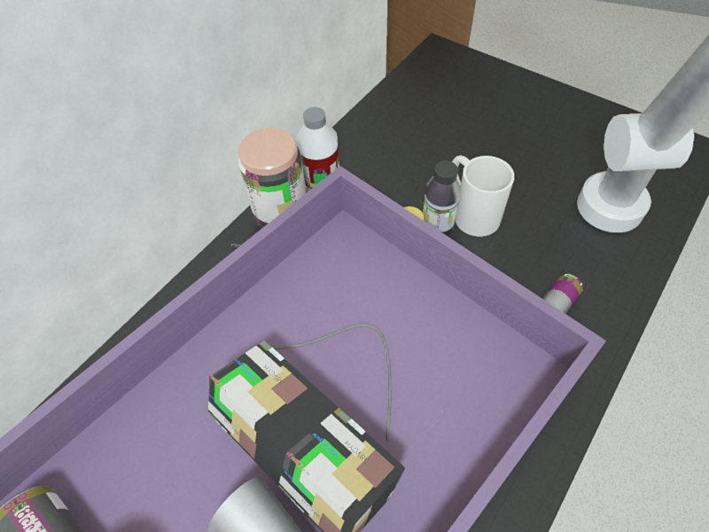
From the lens, the bottle seen at x=317, y=147 is about 29 in away.
Between the box seen at x=302, y=441 and the jar seen at x=270, y=172, the one that lies farther from the camera is the jar.
Of the two, the mug seen at x=480, y=204 and pixel x=404, y=519, the farther is the mug seen at x=480, y=204.
